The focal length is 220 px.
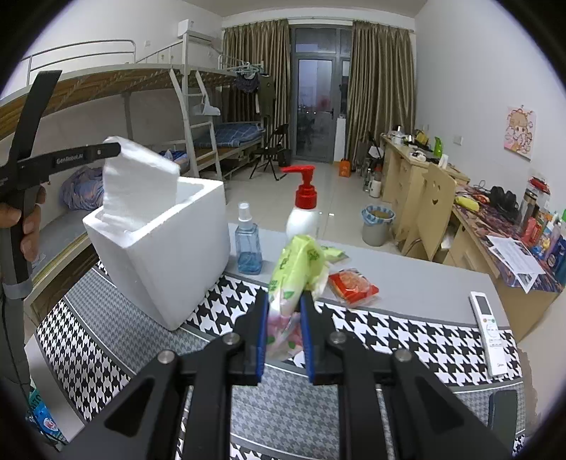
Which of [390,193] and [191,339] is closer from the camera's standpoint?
[191,339]

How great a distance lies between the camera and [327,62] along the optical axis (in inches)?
106.27

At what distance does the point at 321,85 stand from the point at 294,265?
156.03 inches

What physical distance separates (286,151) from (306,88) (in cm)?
126.4

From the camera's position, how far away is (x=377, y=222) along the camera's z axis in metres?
1.556

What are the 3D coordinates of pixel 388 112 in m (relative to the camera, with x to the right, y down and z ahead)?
(1.702, -2.078, 2.752)

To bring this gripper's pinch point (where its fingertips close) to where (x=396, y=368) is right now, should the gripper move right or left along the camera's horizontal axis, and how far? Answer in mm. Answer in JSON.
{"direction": "right", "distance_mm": 36}

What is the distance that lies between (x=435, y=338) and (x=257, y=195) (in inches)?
93.81

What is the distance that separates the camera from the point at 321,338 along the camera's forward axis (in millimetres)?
77

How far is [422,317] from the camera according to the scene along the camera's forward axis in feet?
0.964

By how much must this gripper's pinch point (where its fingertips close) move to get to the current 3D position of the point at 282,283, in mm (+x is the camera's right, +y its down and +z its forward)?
(-1, -14, -16)

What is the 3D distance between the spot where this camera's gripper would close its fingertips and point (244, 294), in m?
0.231

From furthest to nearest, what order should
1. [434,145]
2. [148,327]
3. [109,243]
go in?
[434,145] > [148,327] > [109,243]

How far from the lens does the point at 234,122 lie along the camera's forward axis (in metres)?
3.367

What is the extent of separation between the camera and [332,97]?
3038 millimetres

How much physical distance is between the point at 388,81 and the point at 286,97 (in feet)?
5.735

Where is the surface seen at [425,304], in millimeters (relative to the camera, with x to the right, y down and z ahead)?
(256, 114, 316)

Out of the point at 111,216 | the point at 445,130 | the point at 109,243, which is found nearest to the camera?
the point at 109,243

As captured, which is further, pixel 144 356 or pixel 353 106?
pixel 353 106

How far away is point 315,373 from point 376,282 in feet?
1.133

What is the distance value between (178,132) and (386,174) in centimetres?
295.1

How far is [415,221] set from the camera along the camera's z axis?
1.259 meters

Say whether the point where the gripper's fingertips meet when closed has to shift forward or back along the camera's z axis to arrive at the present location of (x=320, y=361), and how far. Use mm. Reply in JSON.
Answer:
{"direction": "back", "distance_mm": 63}

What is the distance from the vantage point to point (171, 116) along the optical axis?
7.973 ft

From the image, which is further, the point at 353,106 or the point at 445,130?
the point at 353,106

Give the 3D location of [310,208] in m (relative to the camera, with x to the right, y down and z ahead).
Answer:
(0.035, -0.041, 0.271)

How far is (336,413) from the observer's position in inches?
7.42
